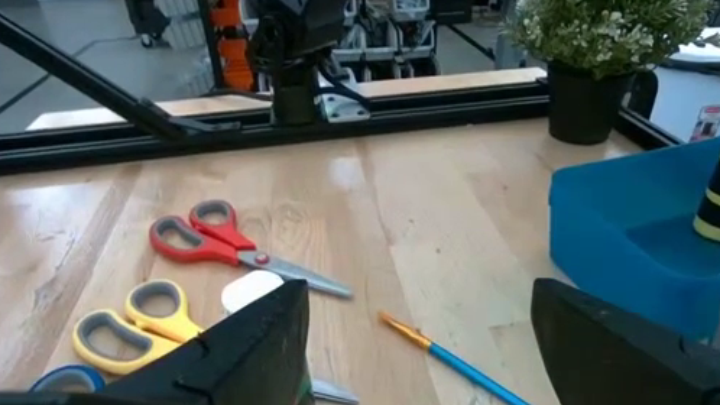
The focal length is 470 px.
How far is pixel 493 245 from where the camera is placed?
373 mm

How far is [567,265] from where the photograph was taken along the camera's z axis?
33.0 centimetres

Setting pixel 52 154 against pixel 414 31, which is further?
pixel 414 31

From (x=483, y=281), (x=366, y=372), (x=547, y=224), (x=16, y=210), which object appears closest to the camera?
(x=366, y=372)

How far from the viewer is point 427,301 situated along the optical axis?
32.4 cm

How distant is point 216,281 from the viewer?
1.163 ft

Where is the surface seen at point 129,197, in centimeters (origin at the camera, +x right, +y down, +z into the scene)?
(-22.5, -0.5, 46.5)

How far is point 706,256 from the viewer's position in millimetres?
343

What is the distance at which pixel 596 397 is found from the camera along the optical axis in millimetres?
79

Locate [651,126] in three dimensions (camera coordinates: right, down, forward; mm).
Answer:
(312, -81, 491)

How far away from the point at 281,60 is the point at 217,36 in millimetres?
2185

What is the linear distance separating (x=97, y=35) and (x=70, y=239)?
407.6 cm

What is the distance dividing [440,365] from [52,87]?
144.57 inches

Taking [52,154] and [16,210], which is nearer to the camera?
[16,210]

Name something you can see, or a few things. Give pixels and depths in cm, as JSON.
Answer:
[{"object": "scissors", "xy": [206, 237], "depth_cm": 38.7}]

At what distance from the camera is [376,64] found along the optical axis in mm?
2114

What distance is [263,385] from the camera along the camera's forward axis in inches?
2.99

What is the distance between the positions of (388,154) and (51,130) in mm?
394
